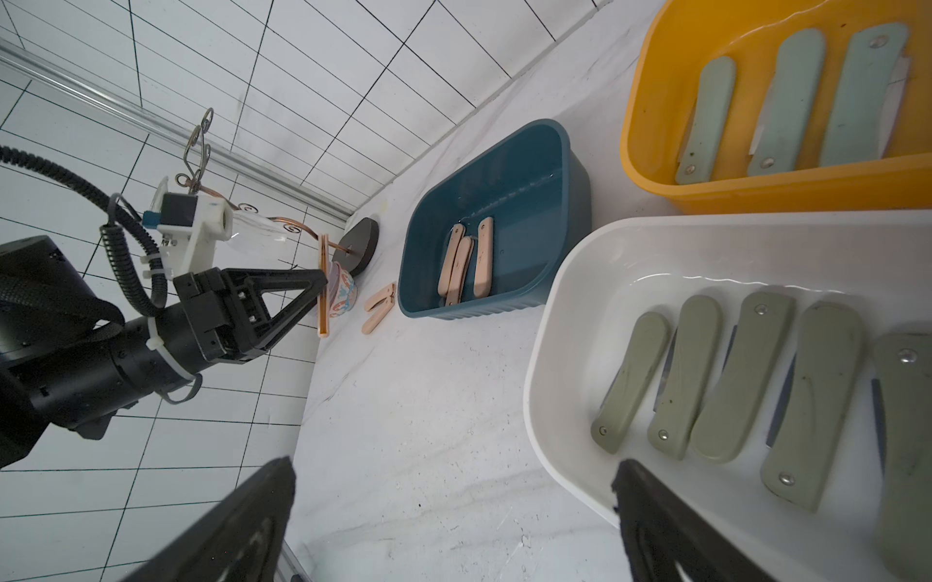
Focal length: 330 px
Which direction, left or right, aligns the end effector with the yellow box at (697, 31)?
Right, I think.
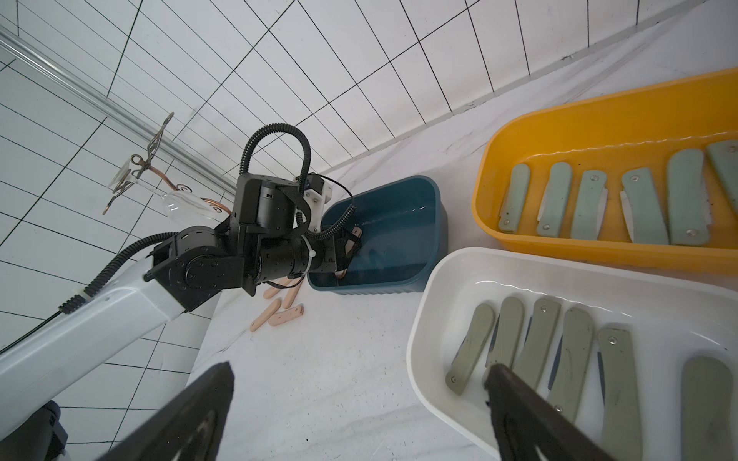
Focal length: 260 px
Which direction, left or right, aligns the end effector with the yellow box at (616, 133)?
Right, I think.
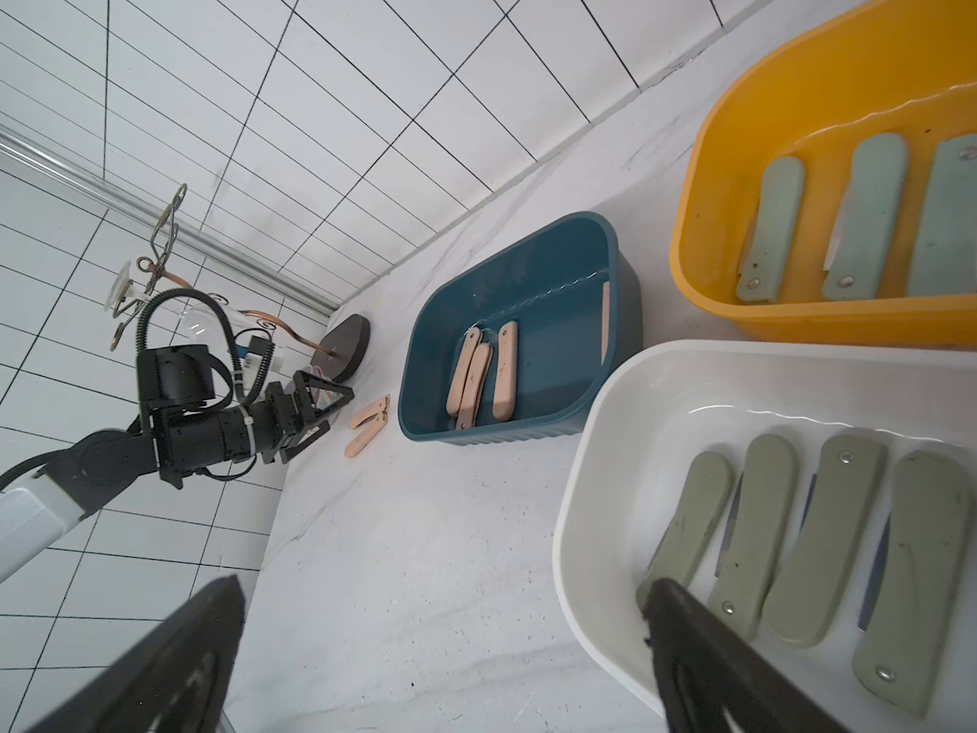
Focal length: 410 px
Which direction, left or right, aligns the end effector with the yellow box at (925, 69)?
Right, I think.
